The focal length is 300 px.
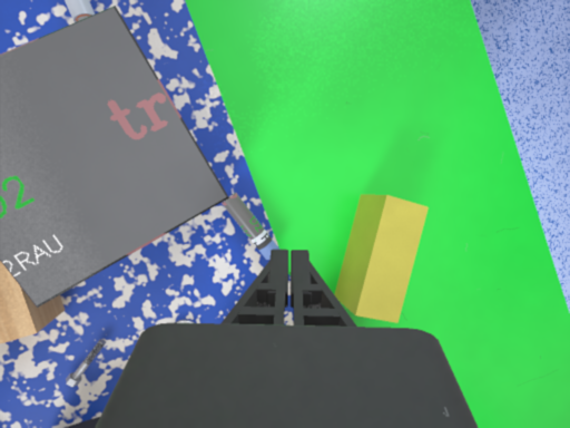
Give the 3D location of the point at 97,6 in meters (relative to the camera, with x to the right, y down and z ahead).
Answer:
(-0.099, -0.109, 0.159)

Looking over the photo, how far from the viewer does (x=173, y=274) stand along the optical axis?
0.178 meters

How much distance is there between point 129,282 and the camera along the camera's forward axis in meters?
0.172

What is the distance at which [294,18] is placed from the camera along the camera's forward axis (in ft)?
0.606

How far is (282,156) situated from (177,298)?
0.348 feet

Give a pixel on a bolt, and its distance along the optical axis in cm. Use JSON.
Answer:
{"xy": [84, 366], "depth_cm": 16.5}

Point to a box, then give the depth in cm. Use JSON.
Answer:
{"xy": [90, 156], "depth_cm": 9.9}

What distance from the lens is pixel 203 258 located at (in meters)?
0.181

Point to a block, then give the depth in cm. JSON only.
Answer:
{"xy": [380, 256], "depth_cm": 17.4}

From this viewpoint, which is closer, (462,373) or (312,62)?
(312,62)

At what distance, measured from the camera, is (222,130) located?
0.178 m

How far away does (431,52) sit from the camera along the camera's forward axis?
208 mm

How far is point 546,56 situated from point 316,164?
1.354 meters

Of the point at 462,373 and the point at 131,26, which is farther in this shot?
the point at 462,373

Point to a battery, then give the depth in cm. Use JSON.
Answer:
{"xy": [249, 225], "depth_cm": 17.5}

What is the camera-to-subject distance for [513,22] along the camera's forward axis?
1.023 meters

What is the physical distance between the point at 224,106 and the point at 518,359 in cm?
29.7

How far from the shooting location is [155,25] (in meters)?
0.166

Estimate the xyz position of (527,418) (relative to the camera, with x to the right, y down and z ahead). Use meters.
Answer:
(0.203, 0.171, 0.253)

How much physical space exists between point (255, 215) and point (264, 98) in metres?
0.071

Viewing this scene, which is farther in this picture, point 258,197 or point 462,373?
point 462,373
